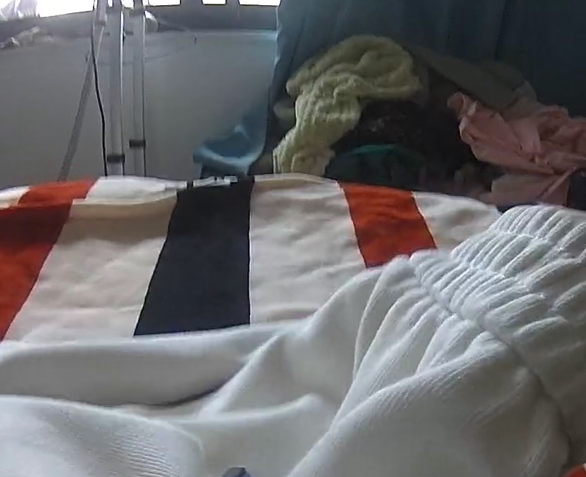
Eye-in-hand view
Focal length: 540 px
Of the point at 407,22 and the point at 80,255, the camera is closer to the point at 80,255.
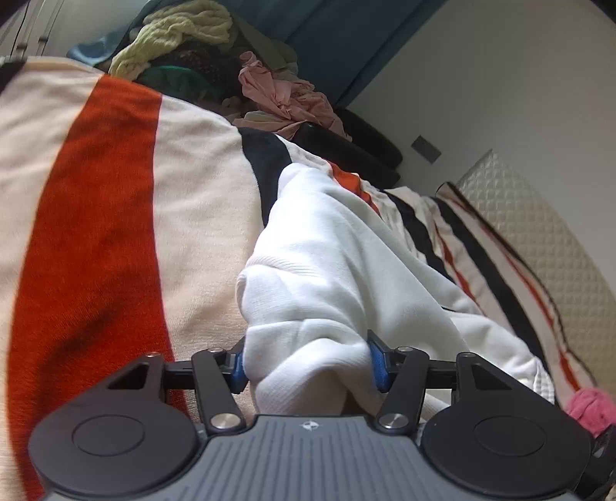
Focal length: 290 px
Of the point at 322,86 and the point at 450,78, the camera is closer to the point at 450,78.
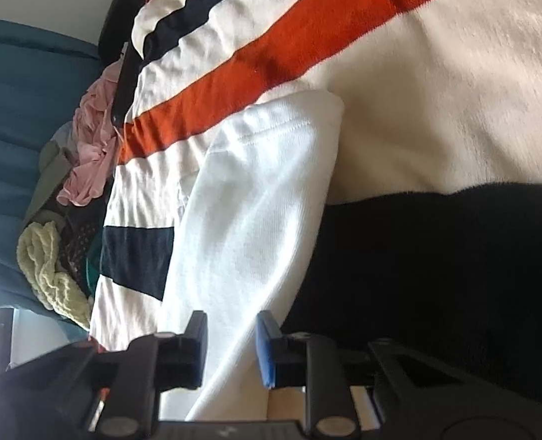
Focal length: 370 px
Of the point at 514,289 and the point at 470,6, the camera is closer to the point at 514,289.
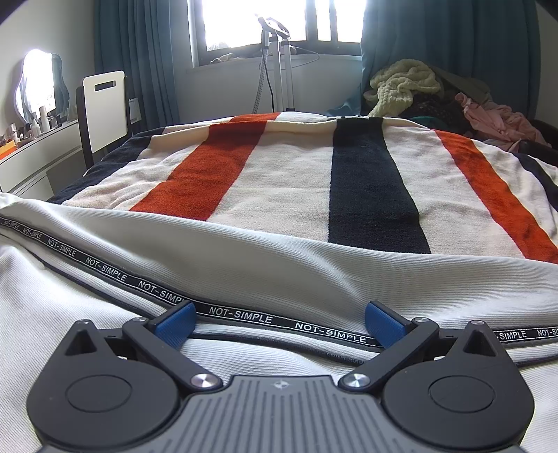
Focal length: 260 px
Of the point at 148,158 and the point at 277,188, the camera is closer to the point at 277,188.
